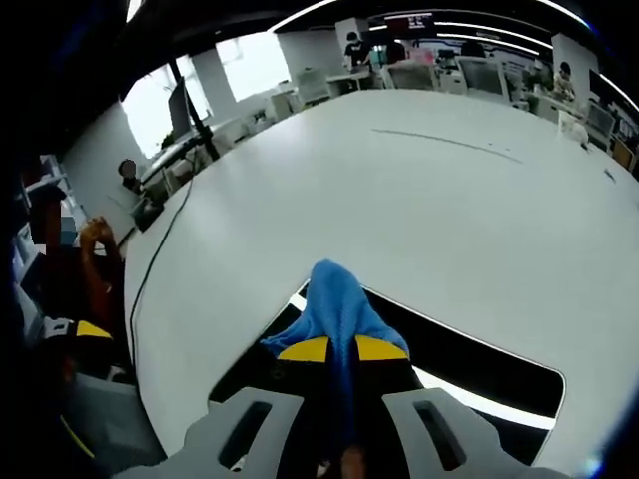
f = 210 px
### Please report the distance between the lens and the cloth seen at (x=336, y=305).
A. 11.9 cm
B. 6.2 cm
A. 11.9 cm

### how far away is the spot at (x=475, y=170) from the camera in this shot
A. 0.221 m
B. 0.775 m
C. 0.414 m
A. 0.221 m

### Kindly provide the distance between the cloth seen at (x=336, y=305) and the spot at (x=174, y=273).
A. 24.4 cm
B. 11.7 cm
A. 24.4 cm

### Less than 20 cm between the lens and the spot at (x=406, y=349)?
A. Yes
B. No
A. Yes

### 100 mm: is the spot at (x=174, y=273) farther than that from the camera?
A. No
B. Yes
B. Yes

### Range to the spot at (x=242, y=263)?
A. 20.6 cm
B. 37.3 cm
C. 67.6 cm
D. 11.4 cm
A. 20.6 cm

